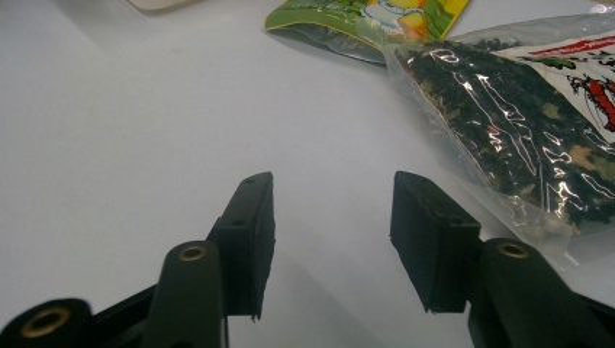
[request] Depth to the yellow-green pouch at (377, 18), please.
[reply] Roughly 9.7 inches from the viewpoint.
[request] From the camera's point of view, how much farther is pixel (63, 54) than pixel (504, 161)?
[reply] Around 4.4 inches, I think.
[request] Need to know if pixel (505, 264) is further from the camera than pixel (164, 113). Answer yes or no.
[reply] No
